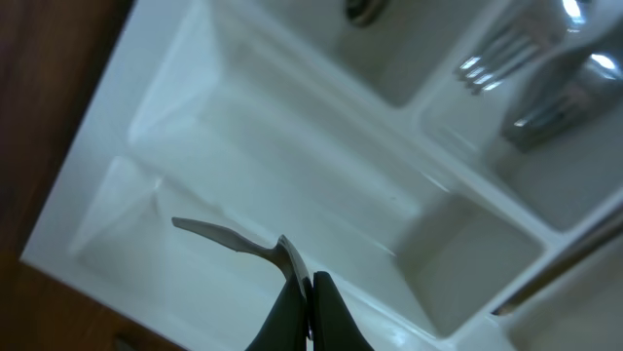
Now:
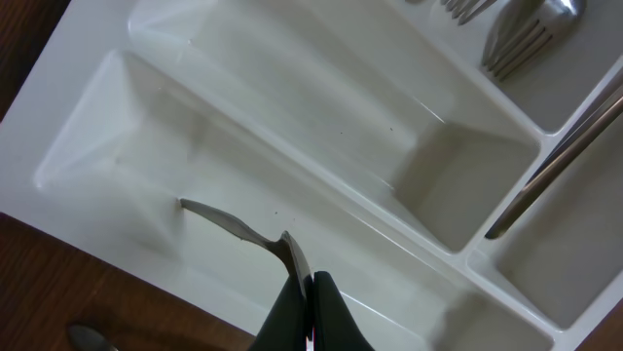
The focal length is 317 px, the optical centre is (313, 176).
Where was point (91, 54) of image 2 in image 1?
[100, 159]
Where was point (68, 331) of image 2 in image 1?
[113, 340]
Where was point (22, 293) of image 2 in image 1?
[79, 309]
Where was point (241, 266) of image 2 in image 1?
[248, 308]
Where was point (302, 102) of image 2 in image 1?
[301, 172]
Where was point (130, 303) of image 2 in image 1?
hidden
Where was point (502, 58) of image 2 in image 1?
[525, 129]
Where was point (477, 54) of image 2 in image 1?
[493, 125]
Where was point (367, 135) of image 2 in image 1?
[367, 203]
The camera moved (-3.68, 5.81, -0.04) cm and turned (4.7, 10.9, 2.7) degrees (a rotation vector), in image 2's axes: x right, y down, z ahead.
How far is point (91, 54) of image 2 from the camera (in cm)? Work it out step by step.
In image 1: (100, 159)
Lens distortion: small
Corrected for the turn = (100, 159) rotated by (-4.7, -10.9, -2.7) degrees = (-2, 198)
Disparity in y = 198 - 54 = 144 px
Pixels from centre = 198 - 176 = 22 px
Depth = (focal length * move down - pixels from centre * move ahead) / disparity = (317 * 5.81 - 22 * (-0.04)) / 144 = (1841.77 - (-0.88)) / 144 = 1842.65 / 144 = 12.8 cm
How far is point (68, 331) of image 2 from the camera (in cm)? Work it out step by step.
In image 1: (113, 340)
Lens distortion: small
Corrected for the turn = (113, 340) rotated by (-4.7, -10.9, -2.7) degrees = (12, 418)
Disparity in y = 418 - 331 = 87 px
Pixels from centre = 418 - 176 = 242 px
Depth = (focal length * move down - pixels from centre * move ahead) / disparity = (317 * 5.81 - 242 * (-0.04)) / 87 = (1841.77 - (-9.68)) / 87 = 1851.45 / 87 = 21.3 cm
